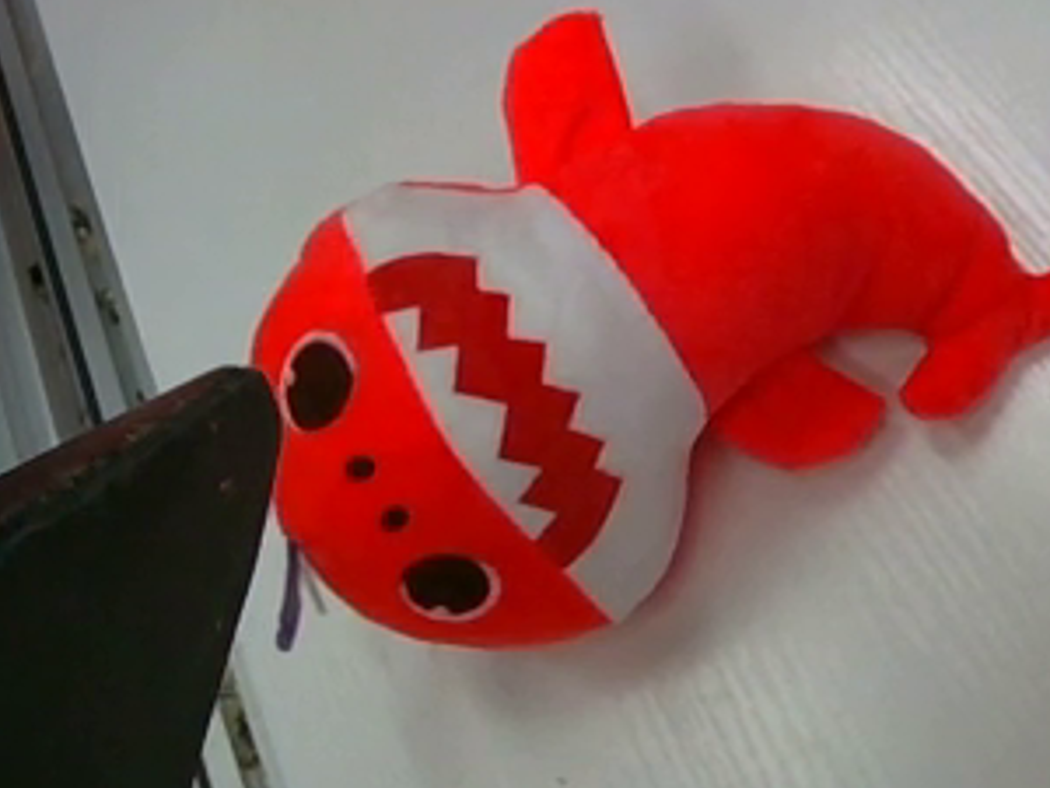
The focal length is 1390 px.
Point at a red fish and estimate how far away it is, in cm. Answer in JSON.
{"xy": [505, 362], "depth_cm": 30.8}
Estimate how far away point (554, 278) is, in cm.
31.5
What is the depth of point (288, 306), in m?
0.33
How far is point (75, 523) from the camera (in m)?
0.10
